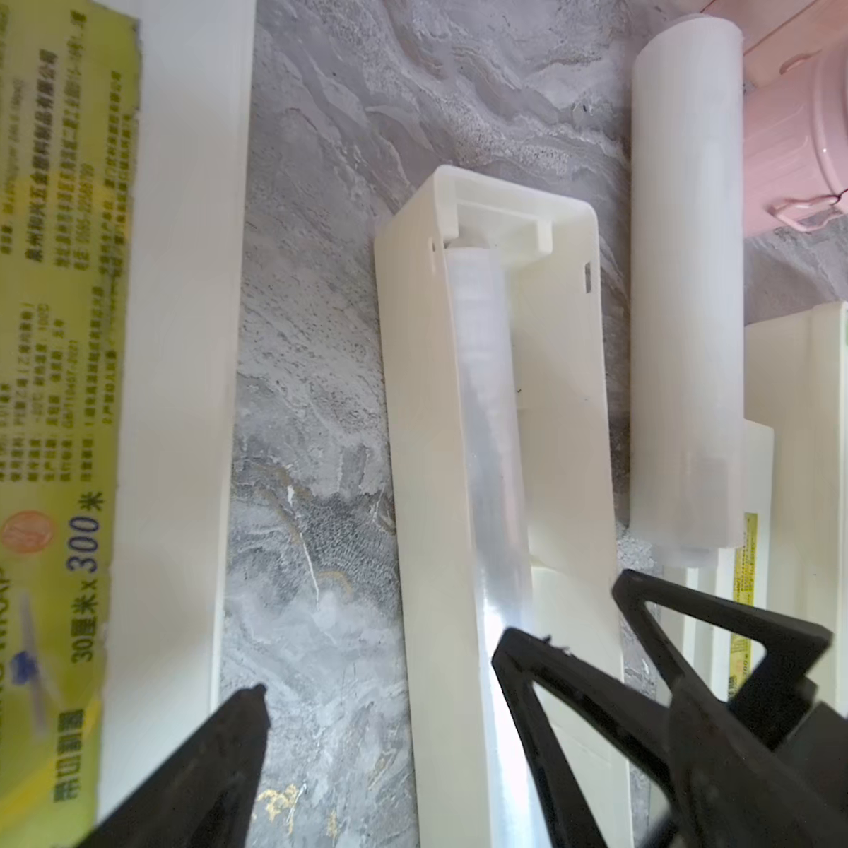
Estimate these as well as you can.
lateral correction for the white plastic wrap roll at column 686, row 72 ... 0.13 m right
end effector to the white plastic wrap roll at column 686, row 72 axial ... 0.29 m
